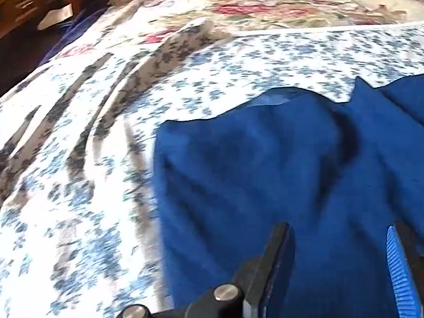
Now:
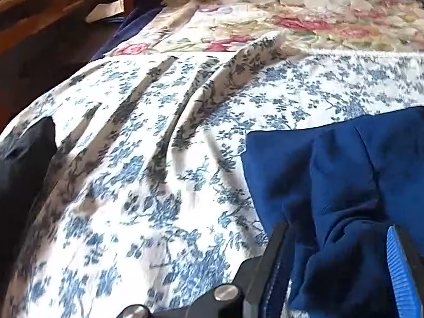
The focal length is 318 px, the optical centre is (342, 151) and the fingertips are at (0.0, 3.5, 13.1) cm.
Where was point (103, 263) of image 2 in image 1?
[26, 247]
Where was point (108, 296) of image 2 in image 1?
[26, 274]
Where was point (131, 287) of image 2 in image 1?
[43, 265]
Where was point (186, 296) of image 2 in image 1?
[84, 270]
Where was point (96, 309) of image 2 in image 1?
[18, 287]
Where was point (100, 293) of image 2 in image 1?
[22, 273]
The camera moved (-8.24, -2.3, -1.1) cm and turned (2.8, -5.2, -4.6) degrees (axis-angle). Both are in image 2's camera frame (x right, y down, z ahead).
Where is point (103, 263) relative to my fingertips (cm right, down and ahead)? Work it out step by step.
Match in image 1: (26, 247)
Lens distortion: too large to triangulate
Estimated depth ≈ 21.4 cm
Right of the camera ≈ -21.8 cm
Down from the camera ≈ 10.3 cm
Offset = (right, down, depth) − fingertips = (-21.8, 10.3, 21.4) − (0.0, 3.5, 13.1) = (-21.8, 6.8, 8.3) cm
Between the fingers? no
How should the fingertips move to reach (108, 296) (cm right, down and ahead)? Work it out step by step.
Match in image 1: (26, 274)
Lens distortion: too large to triangulate
Estimated depth ≈ 18.7 cm
Right of the camera ≈ -19.3 cm
Down from the camera ≈ 11.9 cm
Offset = (right, down, depth) − fingertips = (-19.3, 11.9, 18.7) − (0.0, 3.5, 13.1) = (-19.3, 8.4, 5.6) cm
Between the fingers? no
